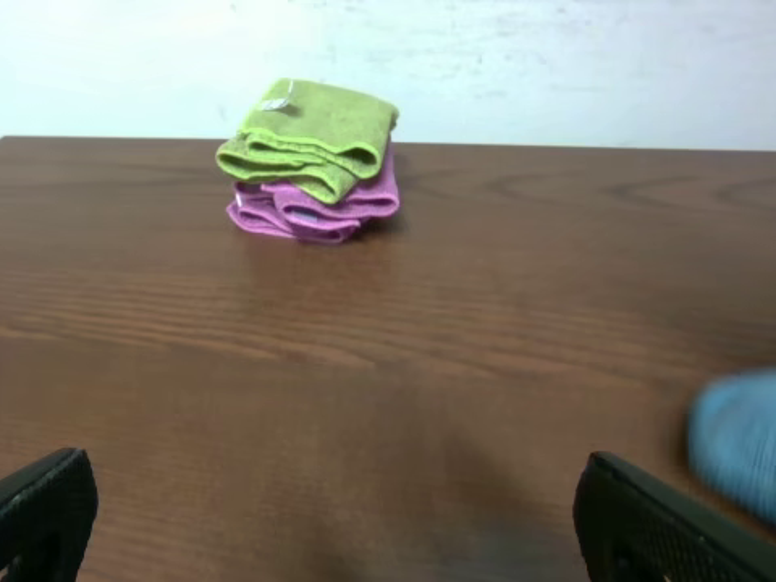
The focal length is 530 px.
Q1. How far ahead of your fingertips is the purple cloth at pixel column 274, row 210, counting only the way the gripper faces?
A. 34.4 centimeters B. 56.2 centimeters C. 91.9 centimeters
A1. A

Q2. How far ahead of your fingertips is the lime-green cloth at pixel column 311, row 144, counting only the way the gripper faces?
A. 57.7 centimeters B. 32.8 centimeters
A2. B

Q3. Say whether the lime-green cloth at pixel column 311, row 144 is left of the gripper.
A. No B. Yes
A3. B

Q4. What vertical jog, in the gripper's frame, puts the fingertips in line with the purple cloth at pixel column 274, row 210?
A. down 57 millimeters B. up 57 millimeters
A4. A

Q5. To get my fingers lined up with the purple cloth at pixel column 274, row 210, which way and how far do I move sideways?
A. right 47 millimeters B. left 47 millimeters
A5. B

